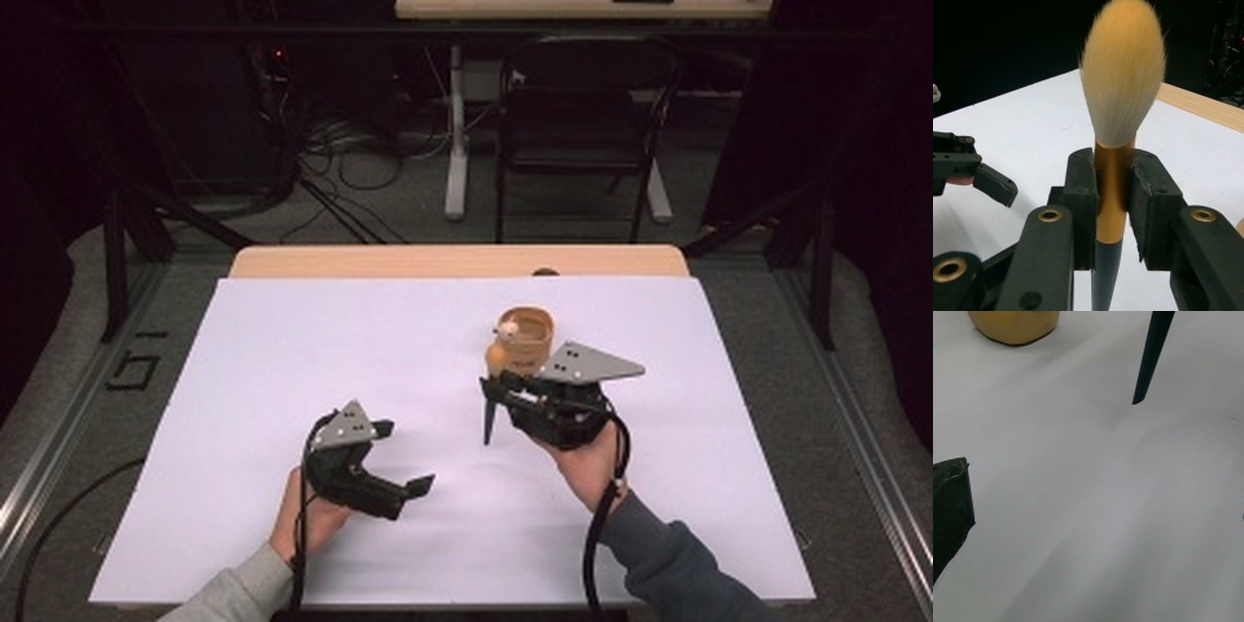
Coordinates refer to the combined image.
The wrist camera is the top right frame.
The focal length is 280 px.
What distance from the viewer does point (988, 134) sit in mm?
431

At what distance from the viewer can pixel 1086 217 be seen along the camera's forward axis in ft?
0.242

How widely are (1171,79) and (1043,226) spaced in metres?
1.706

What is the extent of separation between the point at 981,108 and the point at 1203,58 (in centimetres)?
136.6

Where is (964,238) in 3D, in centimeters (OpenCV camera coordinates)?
(-12.2, 8.2, 27.6)

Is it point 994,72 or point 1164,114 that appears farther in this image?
point 994,72

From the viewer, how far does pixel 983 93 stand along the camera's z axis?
1.116 meters

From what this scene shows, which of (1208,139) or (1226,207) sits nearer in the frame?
(1226,207)

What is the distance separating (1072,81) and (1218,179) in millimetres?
362

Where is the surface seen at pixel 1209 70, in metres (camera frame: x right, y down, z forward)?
(0.689, -0.483, 1.599)

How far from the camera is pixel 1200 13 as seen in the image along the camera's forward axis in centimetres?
141.0

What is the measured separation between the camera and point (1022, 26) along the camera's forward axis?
116.5 cm

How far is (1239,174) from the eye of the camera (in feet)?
1.054

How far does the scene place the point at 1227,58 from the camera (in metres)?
1.762

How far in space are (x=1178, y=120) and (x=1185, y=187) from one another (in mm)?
144

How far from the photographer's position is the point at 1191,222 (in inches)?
2.59

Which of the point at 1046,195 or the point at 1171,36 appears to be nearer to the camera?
the point at 1046,195

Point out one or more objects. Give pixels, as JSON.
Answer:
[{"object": "makeup brush", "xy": [1123, 72]}]
